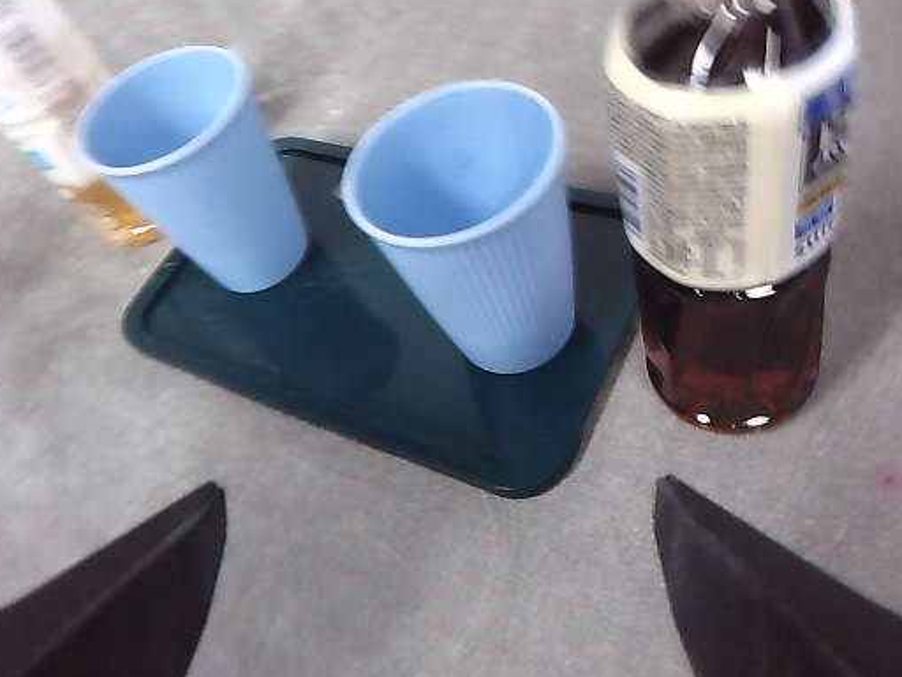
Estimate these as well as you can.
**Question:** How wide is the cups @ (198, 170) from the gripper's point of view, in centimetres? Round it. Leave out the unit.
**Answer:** 7

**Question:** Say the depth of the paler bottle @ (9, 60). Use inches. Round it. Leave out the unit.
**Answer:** 15

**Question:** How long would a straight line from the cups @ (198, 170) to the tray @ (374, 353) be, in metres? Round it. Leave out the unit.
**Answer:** 0.11

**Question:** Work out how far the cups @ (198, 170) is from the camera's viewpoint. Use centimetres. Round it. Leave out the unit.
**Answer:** 34

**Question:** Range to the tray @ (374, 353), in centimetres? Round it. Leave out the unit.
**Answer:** 38

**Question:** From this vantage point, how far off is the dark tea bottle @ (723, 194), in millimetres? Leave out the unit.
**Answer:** 210

